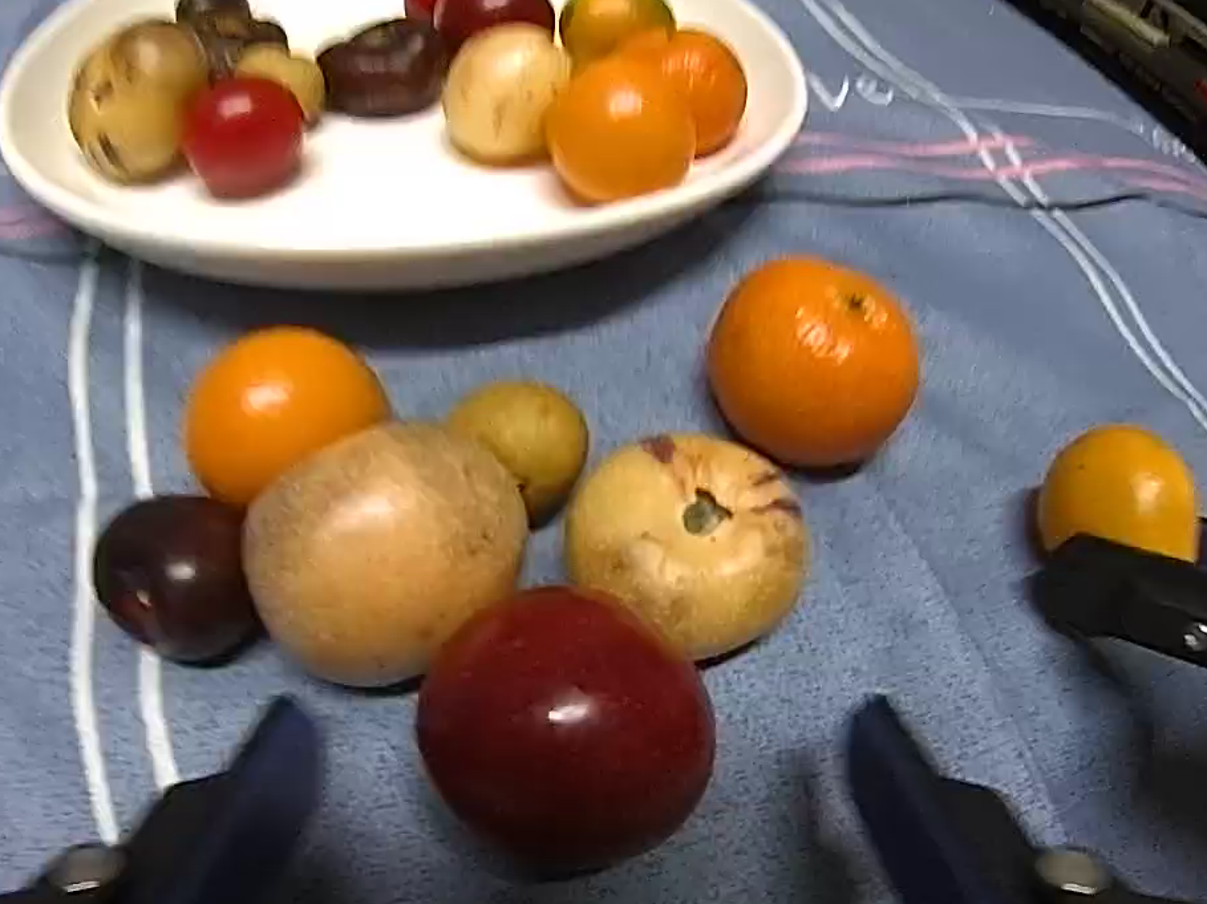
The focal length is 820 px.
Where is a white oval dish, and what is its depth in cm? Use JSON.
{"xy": [381, 210], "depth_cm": 20.0}
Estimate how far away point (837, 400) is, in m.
0.153
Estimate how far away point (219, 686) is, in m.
0.126
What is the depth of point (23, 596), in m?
0.129
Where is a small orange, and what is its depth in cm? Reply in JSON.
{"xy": [810, 341], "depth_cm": 15.2}
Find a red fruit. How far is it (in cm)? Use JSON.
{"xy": [566, 732], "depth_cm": 9.5}
